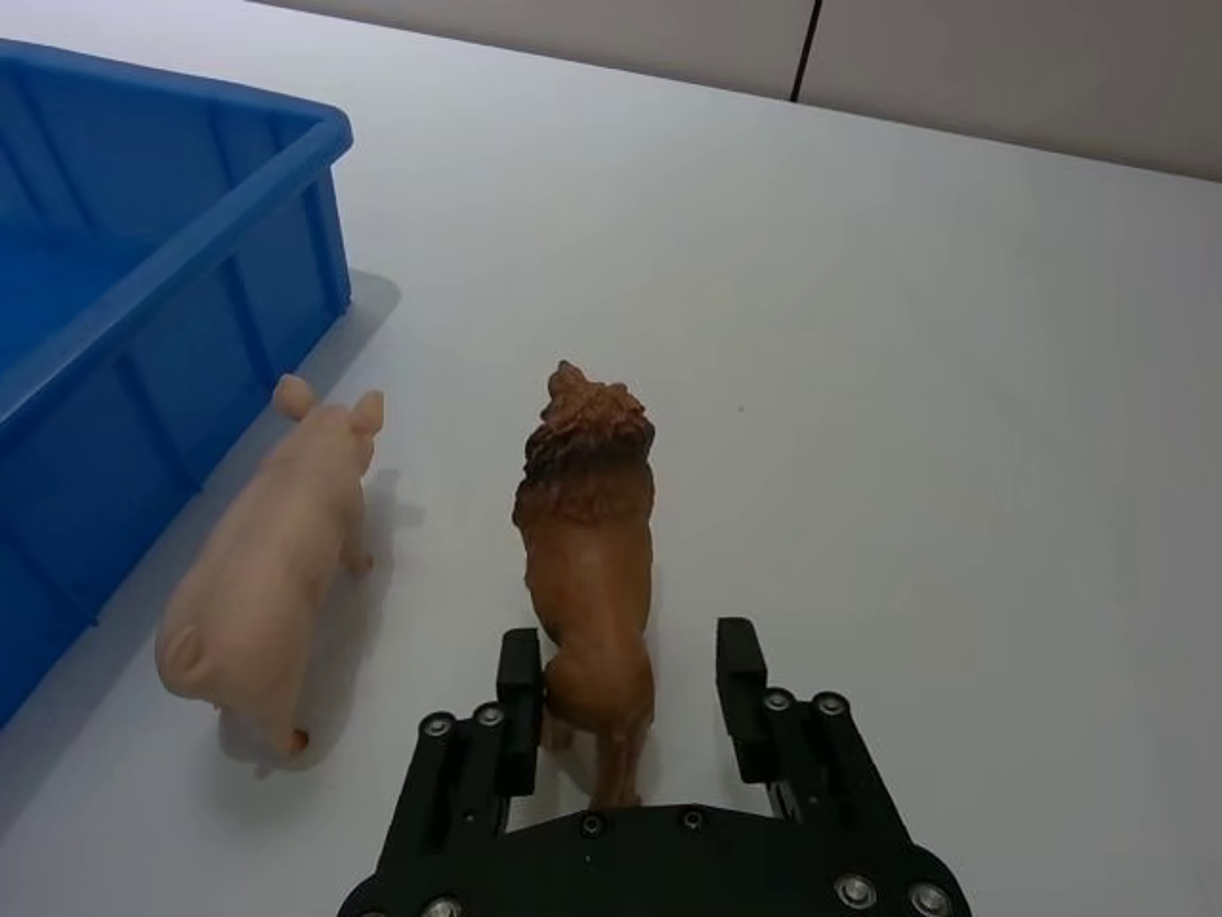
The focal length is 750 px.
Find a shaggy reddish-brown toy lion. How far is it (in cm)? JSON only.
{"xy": [585, 514], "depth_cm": 16.8}
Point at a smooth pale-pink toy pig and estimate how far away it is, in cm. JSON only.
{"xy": [270, 575], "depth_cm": 15.5}
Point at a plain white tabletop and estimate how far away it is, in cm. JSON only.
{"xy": [915, 381], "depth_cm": 28.9}
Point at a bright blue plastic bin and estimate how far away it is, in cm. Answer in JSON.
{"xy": [172, 304], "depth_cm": 18.9}
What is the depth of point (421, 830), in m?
0.119
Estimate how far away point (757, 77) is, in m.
0.463
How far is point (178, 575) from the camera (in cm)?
20.7
